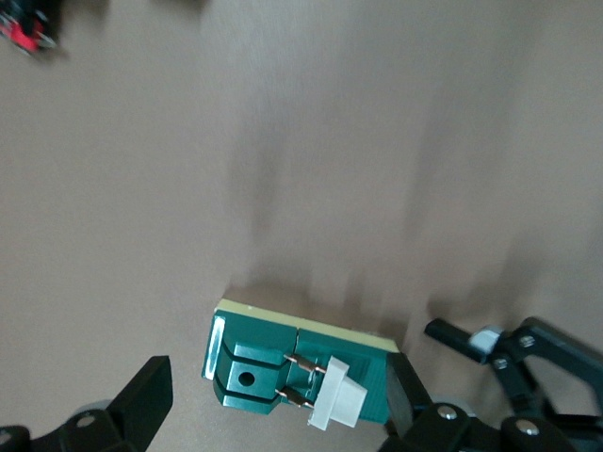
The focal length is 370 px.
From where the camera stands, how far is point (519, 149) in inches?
8.69

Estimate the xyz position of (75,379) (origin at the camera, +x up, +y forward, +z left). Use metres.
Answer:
(-0.107, 0.254, 0.160)

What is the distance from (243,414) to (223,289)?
94 mm

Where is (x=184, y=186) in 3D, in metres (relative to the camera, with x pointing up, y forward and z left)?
(0.025, 0.228, 0.075)

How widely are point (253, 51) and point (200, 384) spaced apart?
221 mm

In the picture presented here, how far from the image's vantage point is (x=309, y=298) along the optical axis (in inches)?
9.45

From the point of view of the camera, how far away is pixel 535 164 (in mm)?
222

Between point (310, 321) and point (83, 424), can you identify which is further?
point (310, 321)

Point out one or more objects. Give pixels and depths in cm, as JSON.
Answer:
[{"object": "switch", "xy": [337, 395], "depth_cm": 19.7}]

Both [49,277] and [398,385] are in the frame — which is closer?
[398,385]

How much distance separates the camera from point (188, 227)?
0.764 ft

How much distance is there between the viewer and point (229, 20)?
0.688 feet

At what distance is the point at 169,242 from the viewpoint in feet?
0.770

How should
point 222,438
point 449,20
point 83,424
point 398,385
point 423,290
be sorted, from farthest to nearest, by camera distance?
point 222,438 → point 423,290 → point 449,20 → point 398,385 → point 83,424

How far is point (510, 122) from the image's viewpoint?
21.8cm

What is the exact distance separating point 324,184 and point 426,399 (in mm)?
141

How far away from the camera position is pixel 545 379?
249 mm

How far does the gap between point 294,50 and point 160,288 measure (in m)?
0.172
